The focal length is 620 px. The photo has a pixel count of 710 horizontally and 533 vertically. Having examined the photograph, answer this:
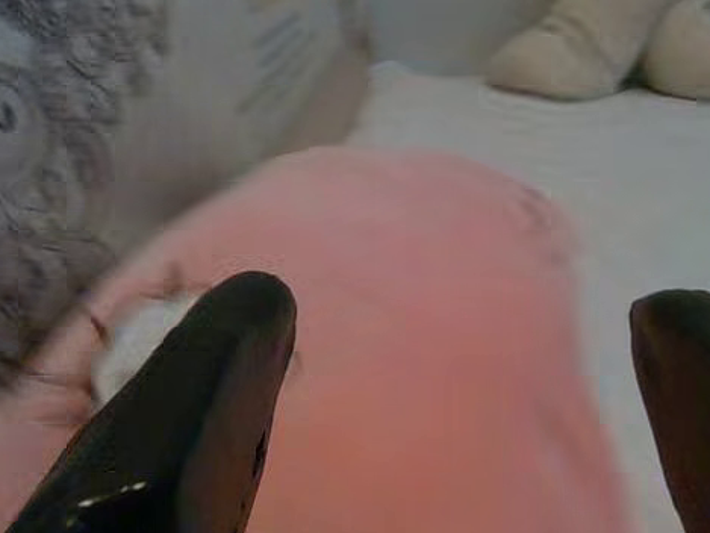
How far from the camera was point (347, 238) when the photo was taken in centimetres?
27.9

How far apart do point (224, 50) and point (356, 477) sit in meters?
0.416

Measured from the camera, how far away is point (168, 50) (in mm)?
414

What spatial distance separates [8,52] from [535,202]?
0.288 meters

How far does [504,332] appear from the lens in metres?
0.250

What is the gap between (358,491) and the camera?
183 mm

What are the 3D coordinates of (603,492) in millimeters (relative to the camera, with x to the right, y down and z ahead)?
(90, 82, 217)

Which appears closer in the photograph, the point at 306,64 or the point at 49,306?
the point at 49,306

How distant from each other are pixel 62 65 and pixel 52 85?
15 millimetres

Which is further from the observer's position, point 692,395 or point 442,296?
point 442,296

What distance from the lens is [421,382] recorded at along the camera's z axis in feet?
0.711

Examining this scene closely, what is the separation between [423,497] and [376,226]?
0.139m

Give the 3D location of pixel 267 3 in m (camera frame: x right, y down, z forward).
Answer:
(-0.088, -0.265, 0.626)

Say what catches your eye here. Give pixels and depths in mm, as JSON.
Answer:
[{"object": "pink pillow", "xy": [406, 389], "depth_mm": 212}]

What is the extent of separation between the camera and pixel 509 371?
0.233 meters

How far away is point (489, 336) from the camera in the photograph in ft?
0.804

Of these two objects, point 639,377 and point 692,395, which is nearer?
point 692,395

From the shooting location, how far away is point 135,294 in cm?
23.2
